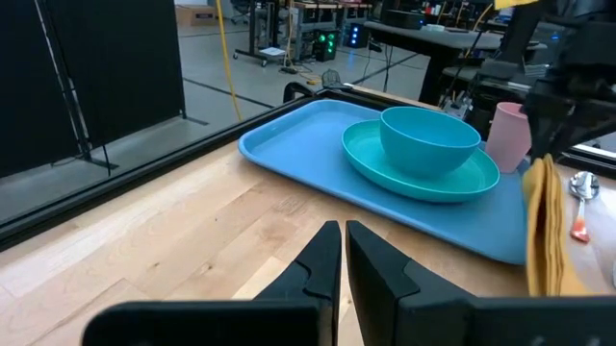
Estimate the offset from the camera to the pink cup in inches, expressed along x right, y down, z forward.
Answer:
13.0, -1.9, 20.4
